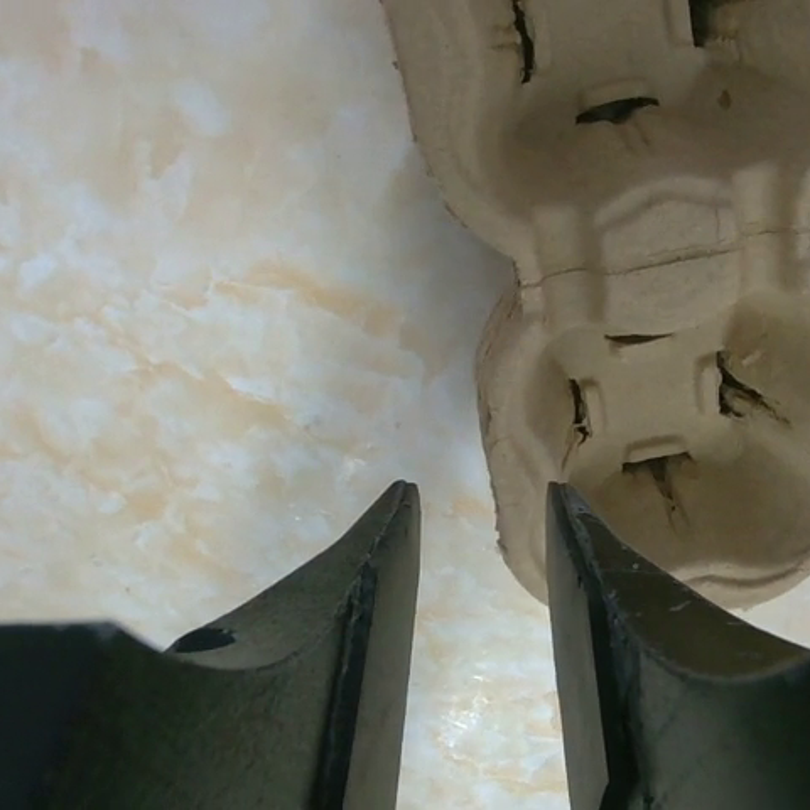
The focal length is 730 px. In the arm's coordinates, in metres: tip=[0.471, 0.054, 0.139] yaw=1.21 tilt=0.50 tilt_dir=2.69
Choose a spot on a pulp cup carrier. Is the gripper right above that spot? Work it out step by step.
Pulp cup carrier: pixel (682, 390)
Spot straight below the gripper: (464, 339)
Offset right in the picture ≈ 0.058 m
Offset up in the picture ≈ 0.003 m
Picture right, in the arm's axes = (cos(yaw), sin(yaw)) = (cos(1.21), sin(1.21)) = (0.353, 0.936)
Picture up, in the arm's axes = (-sin(yaw), cos(yaw)) = (-0.936, 0.353)
Move = offset right · picture right + offset up · picture up = 0.058 · (0.353, 0.936) + 0.003 · (-0.936, 0.353) = (0.018, 0.055) m
New position = tip + move = (0.471, 0.054) + (0.018, 0.055) = (0.489, 0.109) m
Distance to move = √(0.018² + 0.055²) = 0.058 m
Lined up (within 0.02 m)? 0.058 ≥ 0.02, so no
